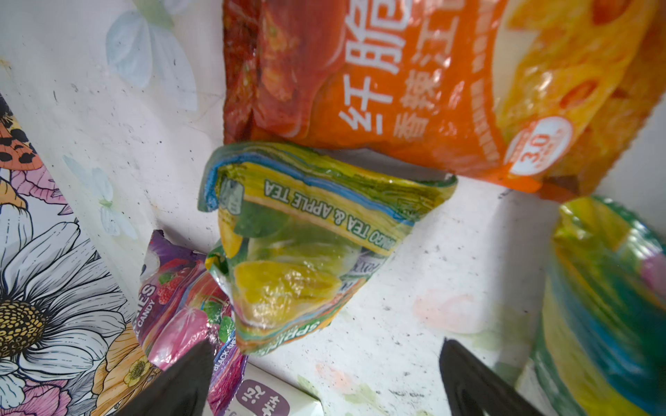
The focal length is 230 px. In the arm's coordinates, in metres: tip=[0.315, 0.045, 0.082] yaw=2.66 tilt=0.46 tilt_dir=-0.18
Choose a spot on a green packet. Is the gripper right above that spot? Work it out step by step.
Green packet: at (315, 218)
Going straight down, the gripper lands at: (350, 292)
Error right in the picture ~ -0.014 m
Error up in the picture ~ 0.042 m
Picture right, in the arm's axes = (cos(yaw), sin(yaw)) = (cos(2.66), sin(2.66)) = (-0.886, 0.463)
Picture up, in the arm's axes = (-sin(yaw), cos(yaw)) = (-0.463, -0.886)
Move = error right * picture right + error up * picture up = -0.014 * (-0.886, 0.463) + 0.042 * (-0.463, -0.886) = (-0.007, -0.044) m
Goal = tip + move = (0.315, 0.045) + (-0.007, -0.044) = (0.308, 0.001) m
Distance to move = sqrt((-0.007)**2 + (-0.044)**2) = 0.045 m
Lined up (within 0.02 m)? 0.045 >= 0.02, so no
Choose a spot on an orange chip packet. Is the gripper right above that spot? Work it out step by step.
Orange chip packet: at (510, 93)
Going straight down, the gripper lands at: (350, 292)
Error right in the picture ~ 0.037 m
Error up in the picture ~ 0.086 m
Picture right, in the arm's axes = (cos(yaw), sin(yaw)) = (cos(2.66), sin(2.66)) = (-0.886, 0.463)
Picture up, in the arm's axes = (-sin(yaw), cos(yaw)) = (-0.463, -0.886)
Move = error right * picture right + error up * picture up = 0.037 * (-0.886, 0.463) + 0.086 * (-0.463, -0.886) = (-0.073, -0.059) m
Goal = tip + move = (0.315, 0.045) + (-0.073, -0.059) = (0.242, -0.014) m
Distance to move = sqrt((-0.073)**2 + (-0.059)**2) = 0.094 m
Lined up (within 0.02 m)? 0.094 >= 0.02, so no
